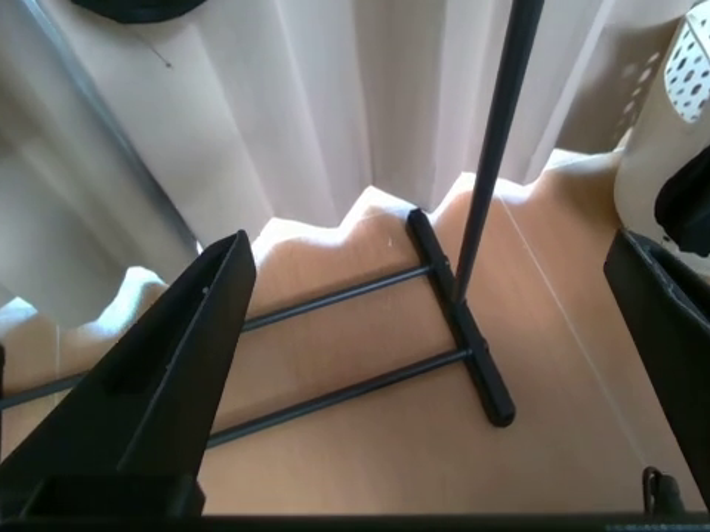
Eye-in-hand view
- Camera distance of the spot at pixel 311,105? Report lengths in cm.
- 65.6 centimetres
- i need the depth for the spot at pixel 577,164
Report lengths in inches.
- 38.3 inches
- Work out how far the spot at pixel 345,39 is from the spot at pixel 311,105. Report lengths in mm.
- 99 millimetres
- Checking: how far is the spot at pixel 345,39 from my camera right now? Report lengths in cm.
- 64.8 centimetres
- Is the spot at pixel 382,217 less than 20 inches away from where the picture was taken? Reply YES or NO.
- NO
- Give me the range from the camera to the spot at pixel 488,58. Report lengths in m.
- 0.729 metres
